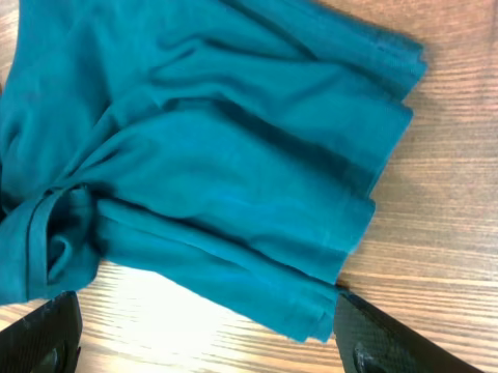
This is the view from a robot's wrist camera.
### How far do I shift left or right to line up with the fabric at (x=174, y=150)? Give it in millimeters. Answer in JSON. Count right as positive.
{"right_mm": -35}

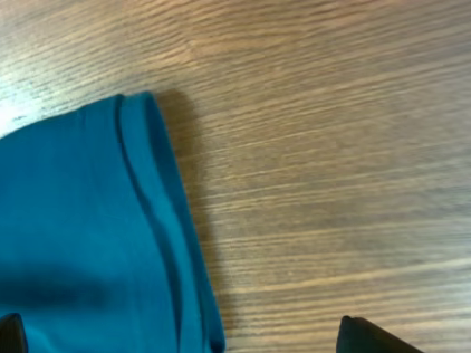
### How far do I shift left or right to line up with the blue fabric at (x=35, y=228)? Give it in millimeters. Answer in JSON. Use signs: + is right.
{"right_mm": -93}

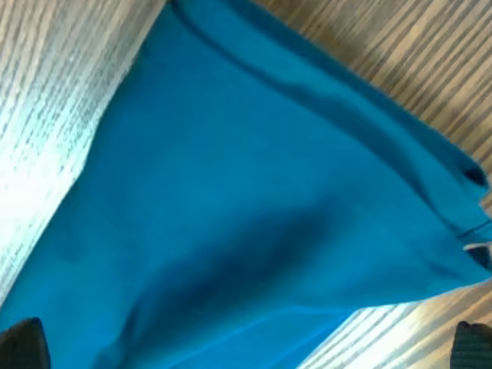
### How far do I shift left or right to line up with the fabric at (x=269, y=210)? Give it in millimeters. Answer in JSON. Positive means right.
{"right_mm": 4}

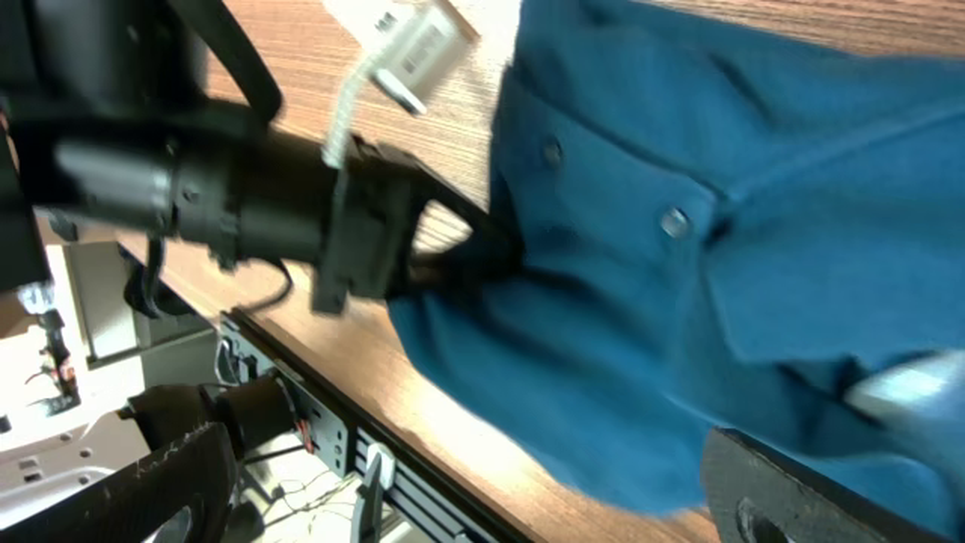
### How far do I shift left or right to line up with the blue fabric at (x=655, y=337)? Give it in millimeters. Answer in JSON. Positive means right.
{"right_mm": 82}

